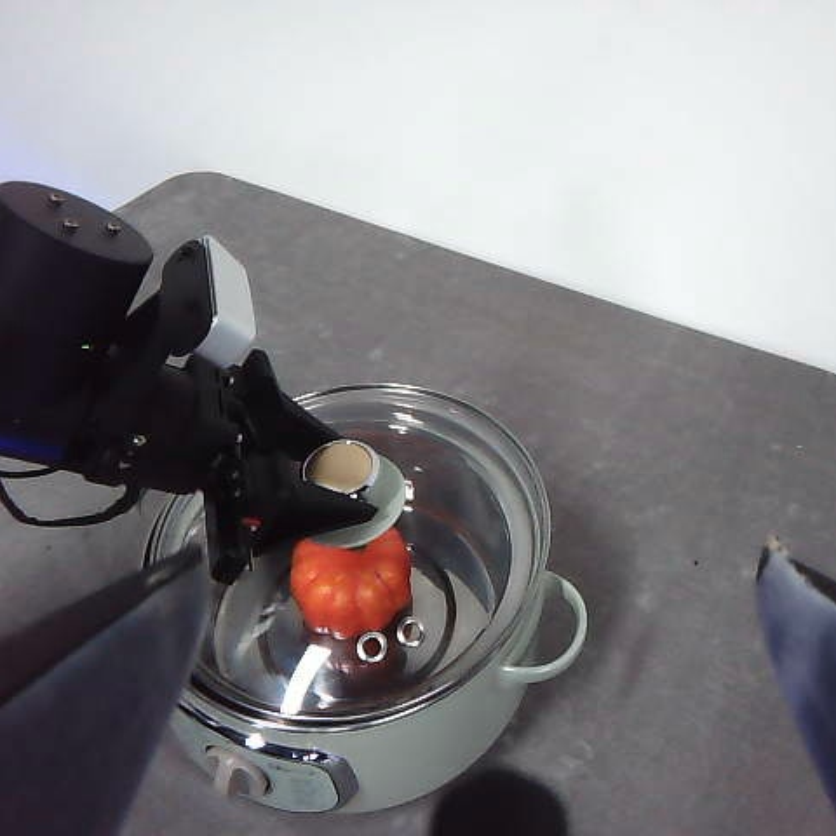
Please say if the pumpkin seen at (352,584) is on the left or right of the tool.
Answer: Left!
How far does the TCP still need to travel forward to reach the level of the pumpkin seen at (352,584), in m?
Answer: The pumpkin seen at (352,584): 0.301 meters.
